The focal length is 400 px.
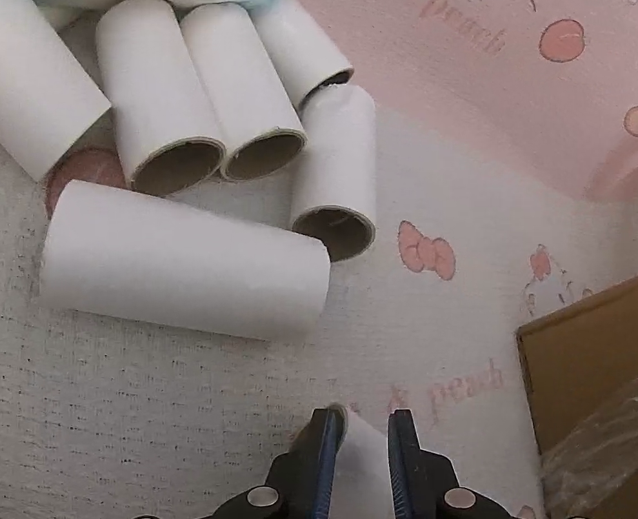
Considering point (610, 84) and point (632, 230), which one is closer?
point (610, 84)

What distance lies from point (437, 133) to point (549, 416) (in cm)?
25.9

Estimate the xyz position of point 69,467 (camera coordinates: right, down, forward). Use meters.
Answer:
(-0.089, 0.065, 0.102)

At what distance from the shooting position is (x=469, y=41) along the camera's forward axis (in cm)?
33.9

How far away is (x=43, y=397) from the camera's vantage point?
0.353 feet

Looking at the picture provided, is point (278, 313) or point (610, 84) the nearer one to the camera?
point (278, 313)

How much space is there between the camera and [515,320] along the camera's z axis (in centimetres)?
29.1

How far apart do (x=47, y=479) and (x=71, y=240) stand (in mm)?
79

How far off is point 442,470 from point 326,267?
85 millimetres

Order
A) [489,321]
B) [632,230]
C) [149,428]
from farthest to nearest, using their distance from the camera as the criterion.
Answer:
[632,230] → [489,321] → [149,428]

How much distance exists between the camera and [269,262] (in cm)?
13.7

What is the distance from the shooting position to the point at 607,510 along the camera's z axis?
0.177 meters

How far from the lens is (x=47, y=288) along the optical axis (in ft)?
0.328

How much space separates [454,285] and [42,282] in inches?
9.44

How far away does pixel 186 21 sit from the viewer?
6.98 inches

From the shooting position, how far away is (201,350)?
0.149 metres

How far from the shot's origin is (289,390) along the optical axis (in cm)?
16.3

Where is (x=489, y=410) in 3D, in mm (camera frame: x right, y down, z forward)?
(111, 98, 229)

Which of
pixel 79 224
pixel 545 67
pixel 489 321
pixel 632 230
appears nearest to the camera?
pixel 79 224

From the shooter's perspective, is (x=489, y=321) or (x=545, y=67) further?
(x=545, y=67)

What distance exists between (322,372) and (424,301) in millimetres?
92

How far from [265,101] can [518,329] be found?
0.251 m

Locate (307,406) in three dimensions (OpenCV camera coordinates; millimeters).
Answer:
(-6, 63, 164)
